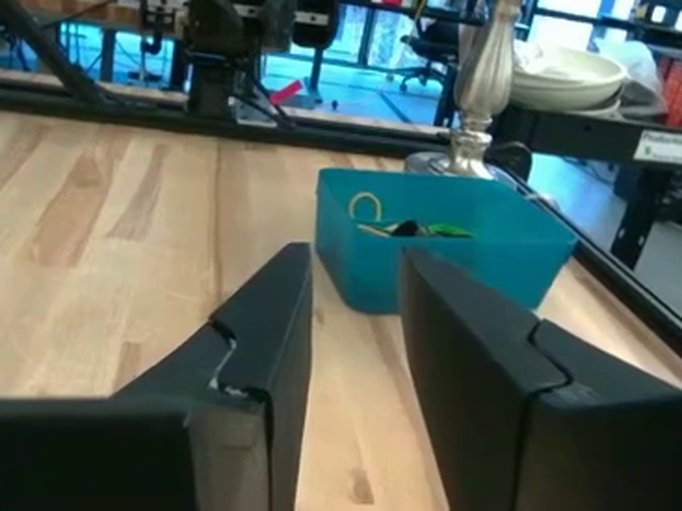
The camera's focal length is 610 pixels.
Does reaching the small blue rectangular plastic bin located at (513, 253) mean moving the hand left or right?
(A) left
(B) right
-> B
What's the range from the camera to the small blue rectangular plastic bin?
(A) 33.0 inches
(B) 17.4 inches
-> B
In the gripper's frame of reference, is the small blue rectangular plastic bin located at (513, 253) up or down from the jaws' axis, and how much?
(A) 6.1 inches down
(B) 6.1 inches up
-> A
